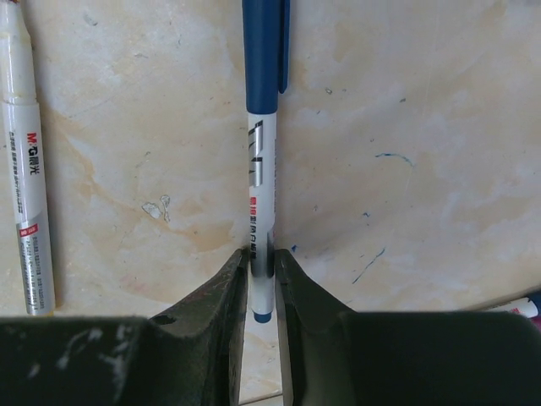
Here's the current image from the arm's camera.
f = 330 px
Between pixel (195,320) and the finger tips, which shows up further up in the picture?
The finger tips are further up in the picture.
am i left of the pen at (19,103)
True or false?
false
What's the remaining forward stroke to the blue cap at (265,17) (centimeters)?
Close to 2.8 cm.
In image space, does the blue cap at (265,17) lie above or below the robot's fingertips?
The blue cap at (265,17) appears above the robot's fingertips in the image.
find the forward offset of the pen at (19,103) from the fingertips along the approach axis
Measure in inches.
Something like 0.5 in.
